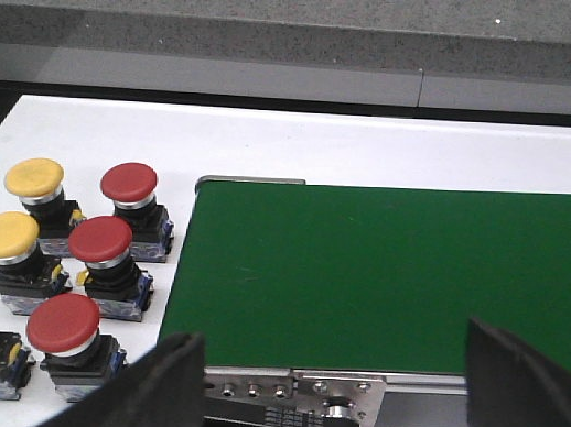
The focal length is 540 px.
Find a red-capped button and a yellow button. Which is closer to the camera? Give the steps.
Red-capped button: pixel (128, 182), depth ≈ 37.5 cm
Yellow button: pixel (8, 233), depth ≈ 33.8 cm
Depths: 33.8 < 37.5
Closer: yellow button
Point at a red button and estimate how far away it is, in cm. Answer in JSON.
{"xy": [98, 239], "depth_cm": 33.9}
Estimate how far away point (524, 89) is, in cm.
54.4
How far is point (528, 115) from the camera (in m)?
0.572
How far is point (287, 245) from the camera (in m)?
0.353
